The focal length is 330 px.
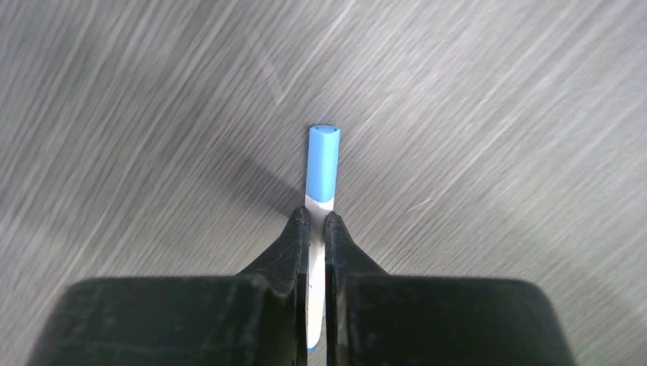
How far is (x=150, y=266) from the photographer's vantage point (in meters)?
0.15

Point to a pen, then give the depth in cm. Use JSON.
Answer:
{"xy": [323, 164], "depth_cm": 13.9}

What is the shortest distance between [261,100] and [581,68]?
14.5cm

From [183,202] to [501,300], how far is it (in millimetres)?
133

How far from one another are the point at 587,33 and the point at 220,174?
6.72 inches

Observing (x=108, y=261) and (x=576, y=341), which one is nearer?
(x=108, y=261)

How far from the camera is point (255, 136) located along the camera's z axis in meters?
0.14

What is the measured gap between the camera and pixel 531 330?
0.103 ft

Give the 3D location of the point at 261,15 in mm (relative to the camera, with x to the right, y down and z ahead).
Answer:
(-23, -60, 118)

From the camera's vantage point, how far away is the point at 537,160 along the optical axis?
0.17 metres

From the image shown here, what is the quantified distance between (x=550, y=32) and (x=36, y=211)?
22.6 centimetres

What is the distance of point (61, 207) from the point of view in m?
0.13

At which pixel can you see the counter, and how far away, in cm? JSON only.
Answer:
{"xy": [496, 114], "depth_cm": 15.1}

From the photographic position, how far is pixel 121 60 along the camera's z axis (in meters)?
0.12

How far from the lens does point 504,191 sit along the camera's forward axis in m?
0.17

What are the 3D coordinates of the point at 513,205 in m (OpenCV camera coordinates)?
(0.101, 0.011, 0.175)

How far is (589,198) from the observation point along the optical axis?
0.18 m

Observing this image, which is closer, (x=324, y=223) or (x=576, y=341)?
(x=324, y=223)
